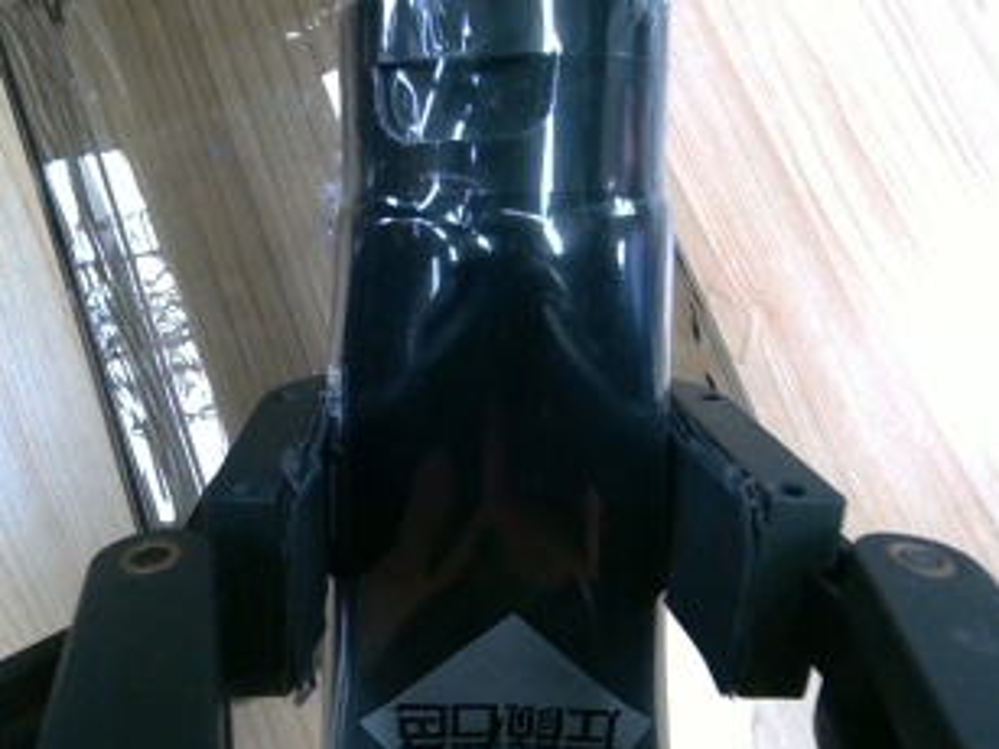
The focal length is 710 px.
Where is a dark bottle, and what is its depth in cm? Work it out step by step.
Position in the image: (499, 444)
Edge pixels: (330, 390), (665, 390)
Span in pixels = 665 - 330 = 335 px
Physical span ≈ 4.1 cm
Depth = focal length * physical span / span in pixels = 710 * 4.1 / 335 = 8.7 cm
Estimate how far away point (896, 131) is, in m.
0.287
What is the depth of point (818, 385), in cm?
26.7
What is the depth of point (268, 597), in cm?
7.4
